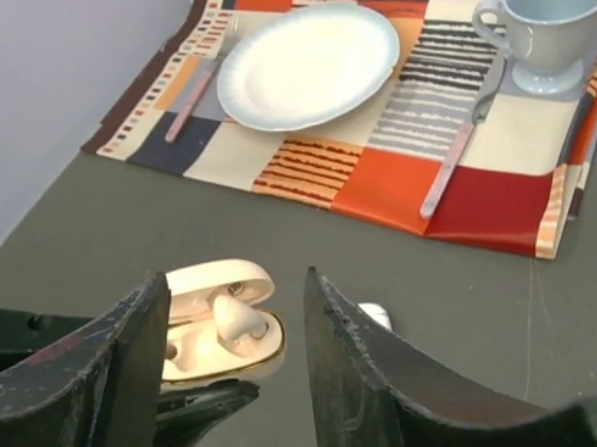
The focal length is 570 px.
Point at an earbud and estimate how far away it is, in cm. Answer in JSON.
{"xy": [242, 326], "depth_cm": 20.7}
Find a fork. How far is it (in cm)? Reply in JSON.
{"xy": [203, 79], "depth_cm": 73.1}
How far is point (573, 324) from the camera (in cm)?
42.1
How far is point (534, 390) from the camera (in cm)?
40.3
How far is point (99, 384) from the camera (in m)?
0.079
